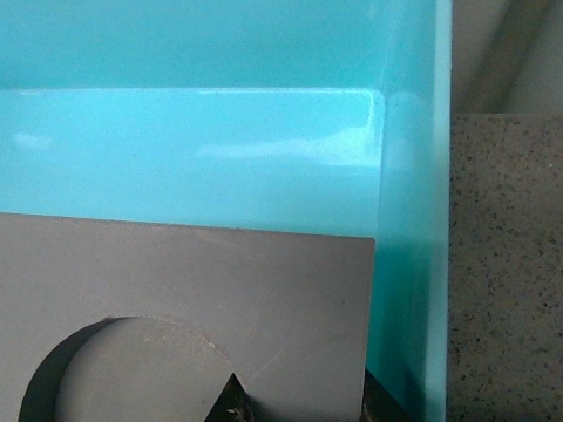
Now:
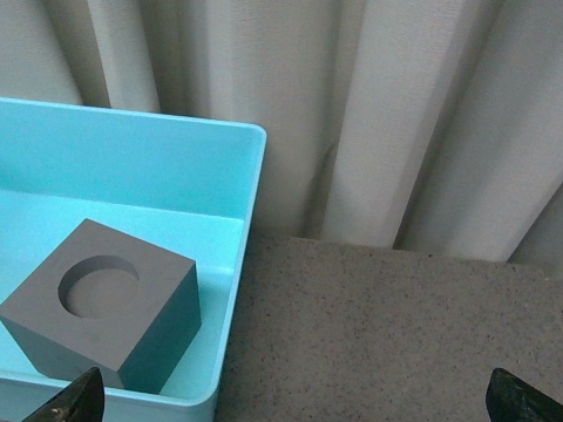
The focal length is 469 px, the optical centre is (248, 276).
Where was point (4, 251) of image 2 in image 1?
out of view
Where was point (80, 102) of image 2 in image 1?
out of view
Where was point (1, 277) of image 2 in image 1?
out of view
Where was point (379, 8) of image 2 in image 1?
out of view
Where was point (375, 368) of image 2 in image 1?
out of view
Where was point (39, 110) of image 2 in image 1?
out of view
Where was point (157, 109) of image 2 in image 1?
out of view
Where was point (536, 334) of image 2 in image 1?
out of view
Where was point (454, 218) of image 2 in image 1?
out of view
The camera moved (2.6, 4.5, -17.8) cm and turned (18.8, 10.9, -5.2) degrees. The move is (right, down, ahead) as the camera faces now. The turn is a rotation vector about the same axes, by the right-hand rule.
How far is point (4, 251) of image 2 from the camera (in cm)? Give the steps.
In image 1: out of view, so can't triangulate
Depth by eye ≈ 40.8 cm
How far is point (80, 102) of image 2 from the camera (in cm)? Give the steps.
In image 1: out of view, so can't triangulate
Depth by eye ≈ 38.4 cm
